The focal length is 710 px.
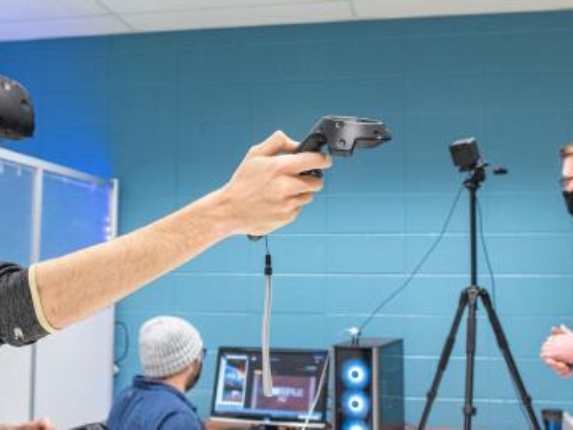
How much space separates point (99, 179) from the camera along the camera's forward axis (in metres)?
3.53

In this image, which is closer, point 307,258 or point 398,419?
point 398,419

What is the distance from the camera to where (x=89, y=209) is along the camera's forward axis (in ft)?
11.4

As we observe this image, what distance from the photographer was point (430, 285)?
3.44 metres

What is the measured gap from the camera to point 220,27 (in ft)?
12.1

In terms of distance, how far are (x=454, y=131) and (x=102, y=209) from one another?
1.80 m

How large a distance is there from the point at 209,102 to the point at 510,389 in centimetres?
204

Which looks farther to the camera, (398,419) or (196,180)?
(196,180)

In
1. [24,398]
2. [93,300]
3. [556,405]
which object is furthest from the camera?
[556,405]

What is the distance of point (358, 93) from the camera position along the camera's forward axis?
11.7ft

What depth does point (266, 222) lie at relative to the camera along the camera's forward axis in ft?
2.55

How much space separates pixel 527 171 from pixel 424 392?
1.16 metres

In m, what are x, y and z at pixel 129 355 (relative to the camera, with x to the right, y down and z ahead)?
(-0.81, 0.73, 3.67)

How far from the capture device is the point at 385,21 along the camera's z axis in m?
3.56

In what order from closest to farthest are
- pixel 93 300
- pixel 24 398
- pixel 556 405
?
pixel 93 300 → pixel 24 398 → pixel 556 405

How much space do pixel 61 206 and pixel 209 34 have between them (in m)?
1.22

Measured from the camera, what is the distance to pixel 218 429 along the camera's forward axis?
3.08 meters

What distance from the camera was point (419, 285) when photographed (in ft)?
11.3

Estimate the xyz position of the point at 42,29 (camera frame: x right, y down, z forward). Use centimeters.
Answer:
(-128, -97, 373)

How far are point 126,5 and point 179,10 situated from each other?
25cm

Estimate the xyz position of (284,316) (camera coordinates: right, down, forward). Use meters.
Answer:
(-0.01, 0.50, 3.54)

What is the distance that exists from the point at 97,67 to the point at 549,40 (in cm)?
231
